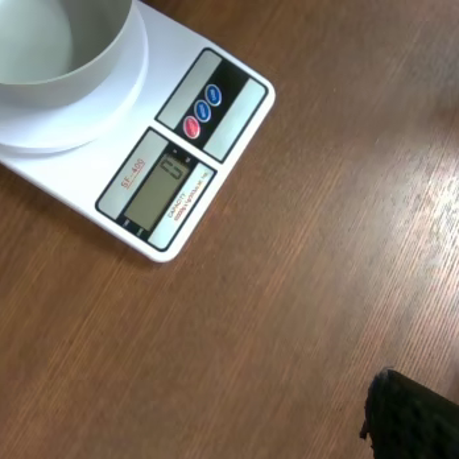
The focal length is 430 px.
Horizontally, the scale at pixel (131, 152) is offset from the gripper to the left.
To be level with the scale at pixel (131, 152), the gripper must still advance 21.2 cm.
